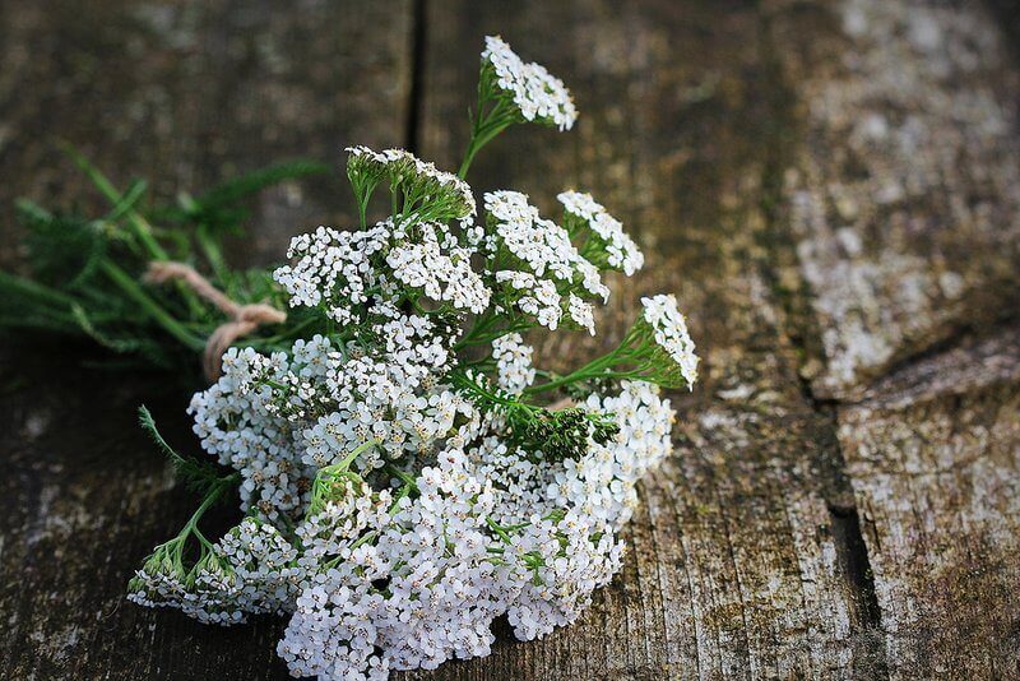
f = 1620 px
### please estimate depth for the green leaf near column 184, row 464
about 49.4cm

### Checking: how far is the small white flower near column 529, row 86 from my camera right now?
about 50.5cm

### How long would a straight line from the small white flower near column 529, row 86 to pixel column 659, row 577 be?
about 16.4cm

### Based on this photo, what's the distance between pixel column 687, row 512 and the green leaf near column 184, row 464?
about 17.1cm

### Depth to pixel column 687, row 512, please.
about 55.0cm

